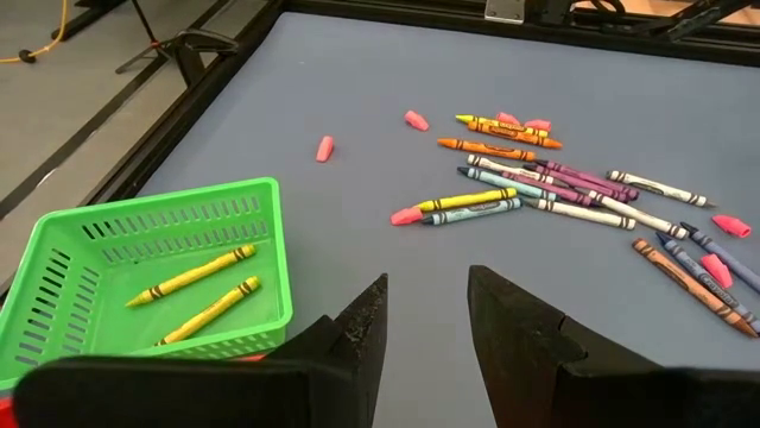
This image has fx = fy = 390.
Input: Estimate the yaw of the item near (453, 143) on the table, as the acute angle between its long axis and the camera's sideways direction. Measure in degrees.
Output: 14 deg.
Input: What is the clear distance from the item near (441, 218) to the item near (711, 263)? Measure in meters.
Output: 0.137m.
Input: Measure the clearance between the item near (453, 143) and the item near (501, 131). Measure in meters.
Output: 0.019m.
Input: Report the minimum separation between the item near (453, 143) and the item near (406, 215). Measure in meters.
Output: 0.089m.
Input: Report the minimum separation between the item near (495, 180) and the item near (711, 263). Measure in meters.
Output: 0.112m.
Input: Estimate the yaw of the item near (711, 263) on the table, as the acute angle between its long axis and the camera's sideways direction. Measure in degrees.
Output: 67 deg.
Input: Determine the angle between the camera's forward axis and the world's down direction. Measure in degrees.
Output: 38 deg.
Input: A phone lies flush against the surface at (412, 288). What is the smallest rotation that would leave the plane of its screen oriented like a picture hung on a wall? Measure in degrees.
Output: 90 deg.
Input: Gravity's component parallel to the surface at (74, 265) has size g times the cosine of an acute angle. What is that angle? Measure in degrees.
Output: 14 deg.
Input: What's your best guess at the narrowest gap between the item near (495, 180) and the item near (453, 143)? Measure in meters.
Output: 0.027m.
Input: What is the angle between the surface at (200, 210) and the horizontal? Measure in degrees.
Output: 80 deg.
